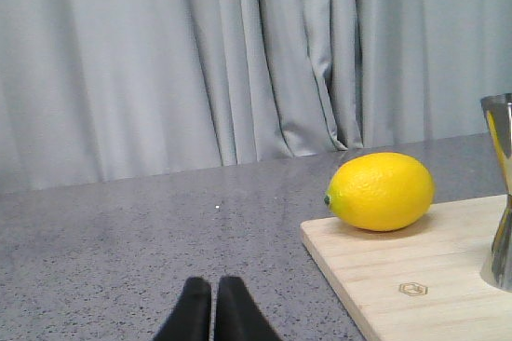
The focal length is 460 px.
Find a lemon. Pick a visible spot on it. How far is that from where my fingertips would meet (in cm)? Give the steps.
Where the fingertips would meet: at (212, 309), depth ≈ 11.6 cm
Lemon: at (380, 192), depth ≈ 35.2 cm
Forward = object depth - fingertip depth = 35.2 - 11.6 = 23.6 cm
Right of the fingertips ≈ 12.7 cm
Down from the fingertips ≈ -2.3 cm
Distance = √(forward² + right² + down²) = √(23.6² + 12.7² + (-2.3)²) = 26.9 cm
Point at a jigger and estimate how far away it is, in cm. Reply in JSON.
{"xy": [496, 272], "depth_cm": 28.6}
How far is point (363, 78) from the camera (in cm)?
72.2
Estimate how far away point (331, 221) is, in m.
0.414
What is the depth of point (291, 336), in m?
0.291
